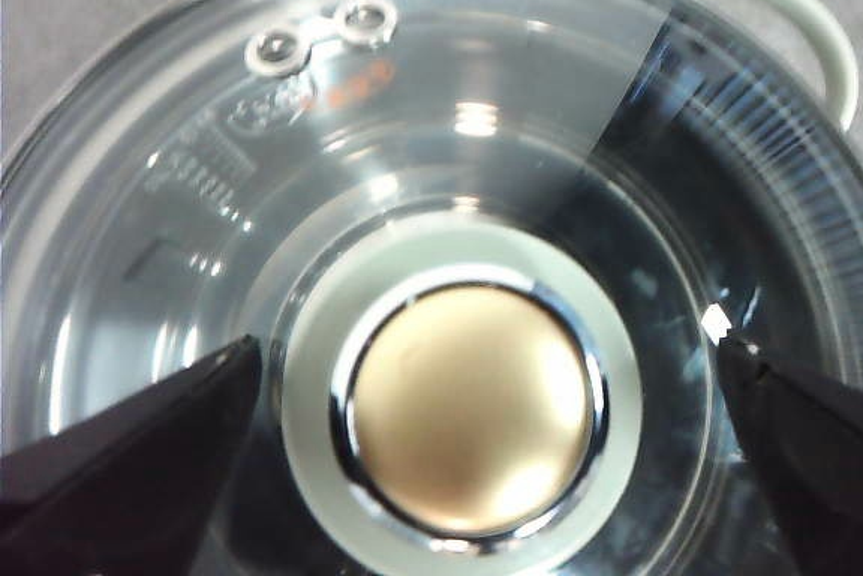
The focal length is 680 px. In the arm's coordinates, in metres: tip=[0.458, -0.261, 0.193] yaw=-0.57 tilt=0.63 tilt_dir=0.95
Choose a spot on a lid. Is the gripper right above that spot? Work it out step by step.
Lid: at (381, 125)
Where the gripper would land: (490, 354)
Offset right in the picture: about -0.030 m
Offset up in the picture: about 0.070 m
Picture right, in the arm's axes = (cos(yaw), sin(yaw)) = (cos(-0.57), sin(-0.57)) = (0.842, -0.540)
Picture up, in the arm's axes = (-sin(yaw), cos(yaw)) = (0.540, 0.842)
Move = offset right * picture right + offset up * picture up = -0.030 * (0.842, -0.540) + 0.070 * (0.540, 0.842) = (0.013, 0.075) m
Goal = tip + move = (0.458, -0.261) + (0.013, 0.075) = (0.471, -0.186) m
Distance to move = sqrt(0.013^2 + 0.075^2) = 0.076 m
Lined up (within 0.02 m)? 0.076 >= 0.02, so no
